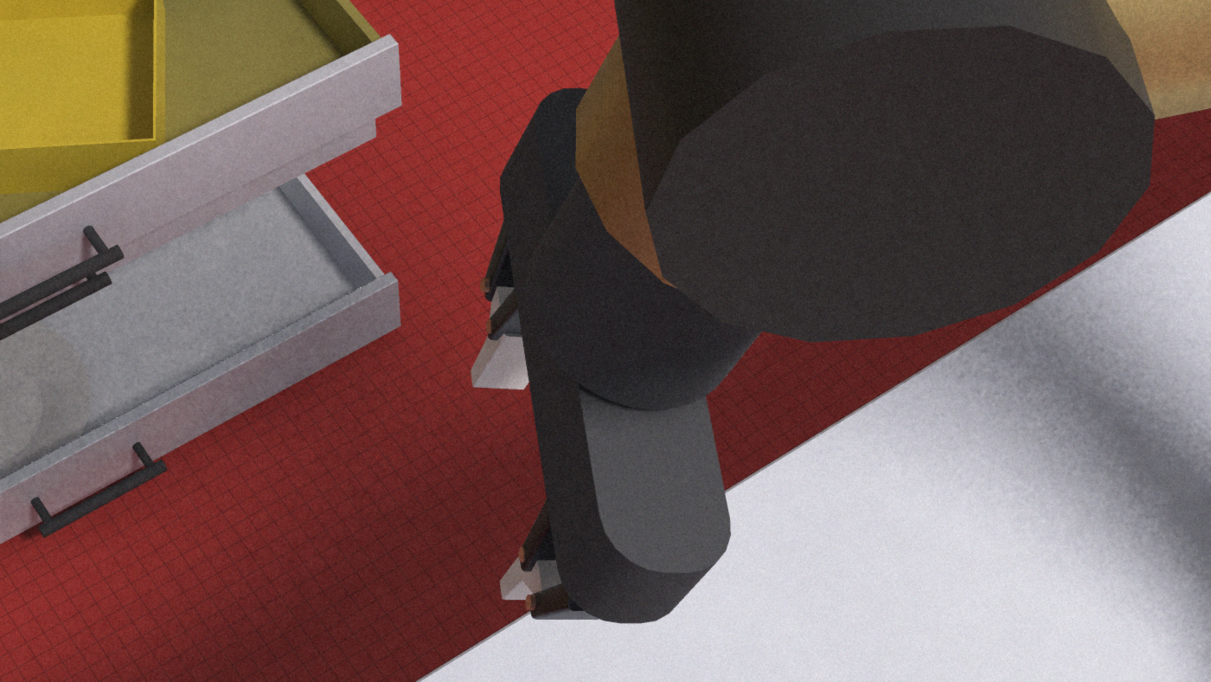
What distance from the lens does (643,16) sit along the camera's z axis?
1.461ft

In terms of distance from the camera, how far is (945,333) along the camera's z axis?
196.6cm

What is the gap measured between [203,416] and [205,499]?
72 millimetres

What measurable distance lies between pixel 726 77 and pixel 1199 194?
5.747ft

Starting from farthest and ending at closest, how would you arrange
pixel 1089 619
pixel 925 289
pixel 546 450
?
pixel 1089 619 > pixel 546 450 > pixel 925 289

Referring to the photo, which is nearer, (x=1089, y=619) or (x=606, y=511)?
(x=606, y=511)

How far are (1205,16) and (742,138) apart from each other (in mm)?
101

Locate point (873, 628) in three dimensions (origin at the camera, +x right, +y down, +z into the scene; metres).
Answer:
(0.128, 0.138, 1.021)

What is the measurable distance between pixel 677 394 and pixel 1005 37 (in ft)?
0.595

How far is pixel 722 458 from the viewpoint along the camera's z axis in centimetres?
188.1

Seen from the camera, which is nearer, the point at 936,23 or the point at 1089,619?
the point at 936,23

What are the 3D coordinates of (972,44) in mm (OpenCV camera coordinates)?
(69, -56, 402)

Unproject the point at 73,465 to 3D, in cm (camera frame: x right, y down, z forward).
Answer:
(-44.3, 10.3, 177.4)

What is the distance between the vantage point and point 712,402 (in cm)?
191.3

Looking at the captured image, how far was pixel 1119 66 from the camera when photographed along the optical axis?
1.368 feet

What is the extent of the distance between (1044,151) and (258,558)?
4.735 feet

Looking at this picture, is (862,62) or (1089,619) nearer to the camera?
(862,62)

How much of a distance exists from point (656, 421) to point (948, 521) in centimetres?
51.9

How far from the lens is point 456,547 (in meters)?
1.820

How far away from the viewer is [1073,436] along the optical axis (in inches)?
42.78

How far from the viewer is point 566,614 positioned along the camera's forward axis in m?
0.592

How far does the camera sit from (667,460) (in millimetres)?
561

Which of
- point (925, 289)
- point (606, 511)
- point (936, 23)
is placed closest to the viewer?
point (936, 23)
